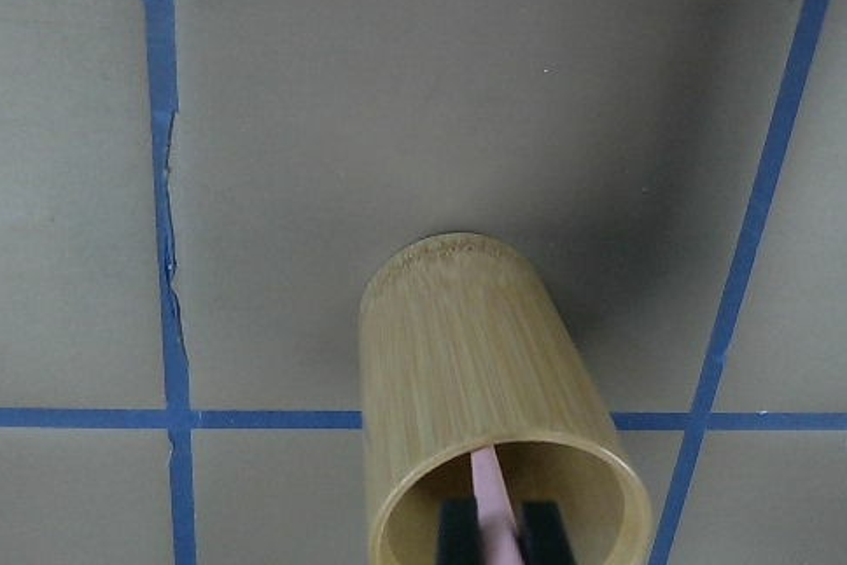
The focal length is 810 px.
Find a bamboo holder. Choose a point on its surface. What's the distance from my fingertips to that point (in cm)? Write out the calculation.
Where the fingertips would meet: at (495, 550), depth ≈ 16.0 cm
Bamboo holder: at (473, 366), depth ≈ 23.0 cm
Ahead = object depth − fingertip depth = 23.0 − 16.0 = 7.0 cm
Right of the fingertips ≈ -0.1 cm
Down from the fingertips ≈ -2.7 cm
Total distance = √(ahead² + right² + down²) = √(7.0² + (-0.1)² + (-2.7)²) = 7.5 cm
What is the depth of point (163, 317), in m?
0.33
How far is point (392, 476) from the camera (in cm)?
20.1
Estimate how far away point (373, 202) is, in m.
0.32
